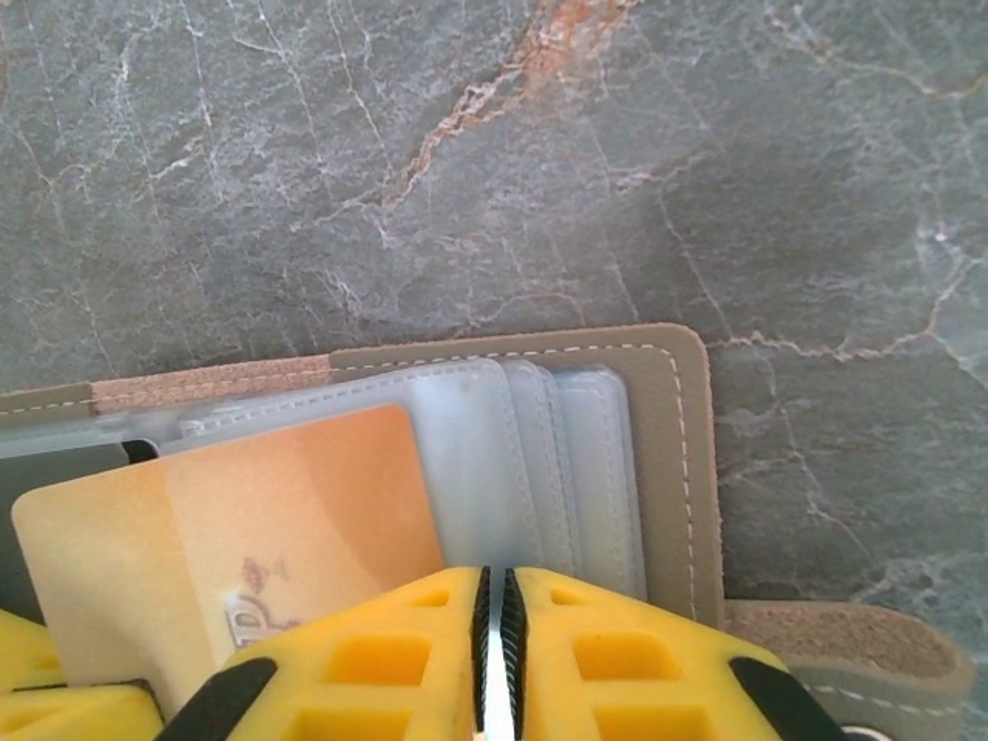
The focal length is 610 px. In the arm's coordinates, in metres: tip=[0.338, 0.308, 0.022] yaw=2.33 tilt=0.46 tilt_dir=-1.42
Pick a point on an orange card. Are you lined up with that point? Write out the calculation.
Orange card: pixel (170, 562)
Going straight down, the gripper lands at: (502, 592)
Error right in the picture: about -0.050 m
Error up in the picture: about 0.003 m
Picture right, in the arm's axes = (cos(yaw), sin(yaw)) = (cos(2.33), sin(2.33)) = (-0.688, 0.725)
Picture up, in the arm's axes = (-sin(yaw), cos(yaw)) = (-0.725, -0.688)
Move = error right * picture right + error up * picture up = -0.050 * (-0.688, 0.725) + 0.003 * (-0.725, -0.688) = (0.032, -0.038) m
Goal = tip + move = (0.338, 0.308) + (0.032, -0.038) = (0.370, 0.270) m
Distance to move = sqrt(0.032^2 + (-0.038)^2) = 0.050 m
Lined up (within 0.02 m)? 0.050 >= 0.02, so no
